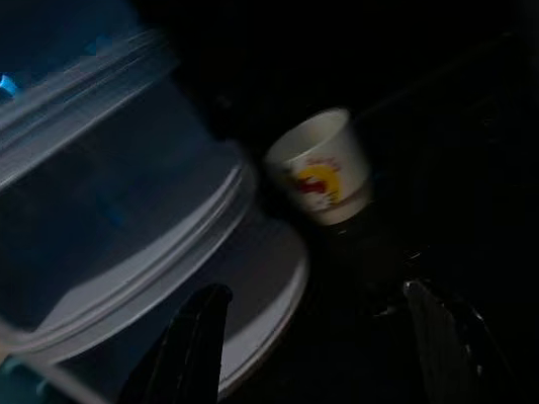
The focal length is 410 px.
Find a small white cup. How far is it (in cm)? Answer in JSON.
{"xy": [318, 163], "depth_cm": 36.7}
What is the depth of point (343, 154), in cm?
36.8
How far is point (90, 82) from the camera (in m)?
0.227
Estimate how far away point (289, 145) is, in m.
0.418
